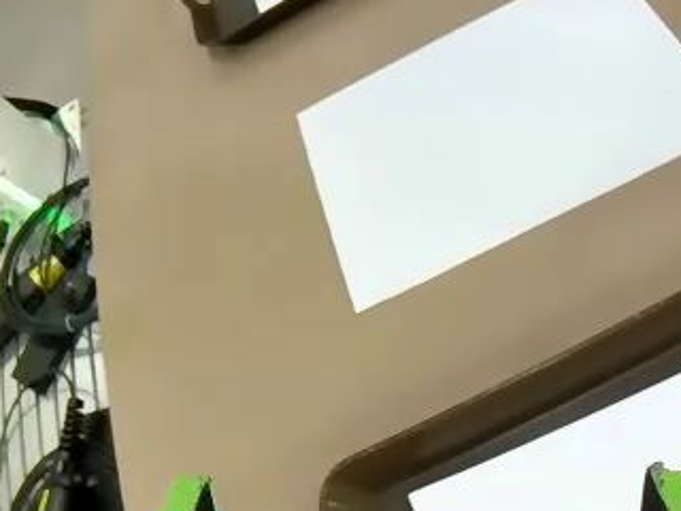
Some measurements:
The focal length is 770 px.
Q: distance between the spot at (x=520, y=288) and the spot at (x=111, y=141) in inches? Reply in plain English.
Measured in 3D, the distance from the spot at (x=520, y=288) to the spot at (x=111, y=141) is 18.6 in.
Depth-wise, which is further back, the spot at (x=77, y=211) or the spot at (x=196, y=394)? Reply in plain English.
Of the two, the spot at (x=77, y=211) and the spot at (x=196, y=394), the farther is the spot at (x=77, y=211).
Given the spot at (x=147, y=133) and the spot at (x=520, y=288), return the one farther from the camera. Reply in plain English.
Of the two, the spot at (x=147, y=133) and the spot at (x=520, y=288), the farther is the spot at (x=147, y=133).
